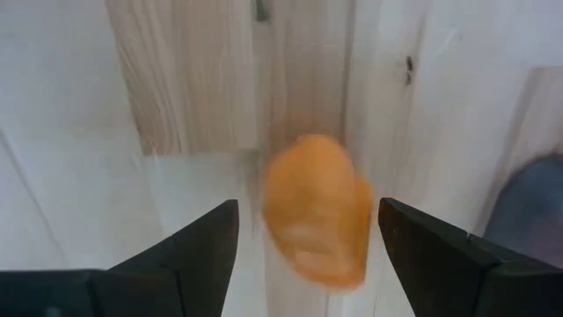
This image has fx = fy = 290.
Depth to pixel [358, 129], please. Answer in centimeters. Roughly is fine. 12 cm
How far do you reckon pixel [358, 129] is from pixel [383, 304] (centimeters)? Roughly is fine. 12 cm
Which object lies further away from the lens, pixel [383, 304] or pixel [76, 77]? pixel [383, 304]
